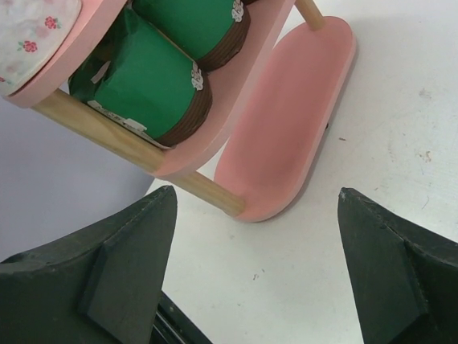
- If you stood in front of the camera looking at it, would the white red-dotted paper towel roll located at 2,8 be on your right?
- yes
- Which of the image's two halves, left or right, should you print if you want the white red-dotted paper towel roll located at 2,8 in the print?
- left
